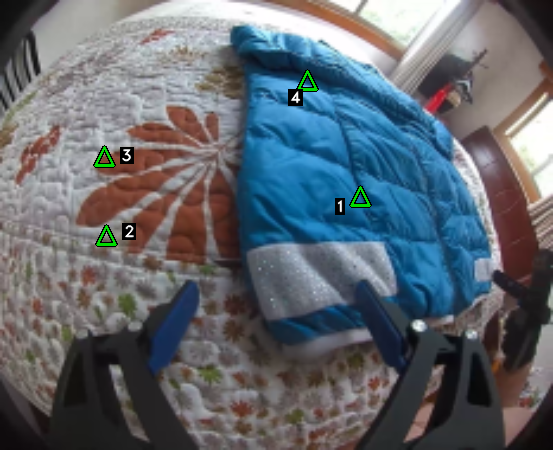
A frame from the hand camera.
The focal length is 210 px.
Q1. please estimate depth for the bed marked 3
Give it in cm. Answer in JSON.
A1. {"estimate_cm": 11.1}

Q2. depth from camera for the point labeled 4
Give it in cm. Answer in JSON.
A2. {"estimate_cm": 21.1}

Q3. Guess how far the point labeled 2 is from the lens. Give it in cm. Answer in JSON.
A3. {"estimate_cm": 9.4}

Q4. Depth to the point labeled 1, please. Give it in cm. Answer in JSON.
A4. {"estimate_cm": 14.6}

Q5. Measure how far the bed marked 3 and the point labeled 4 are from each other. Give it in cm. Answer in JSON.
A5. {"estimate_cm": 22.9}

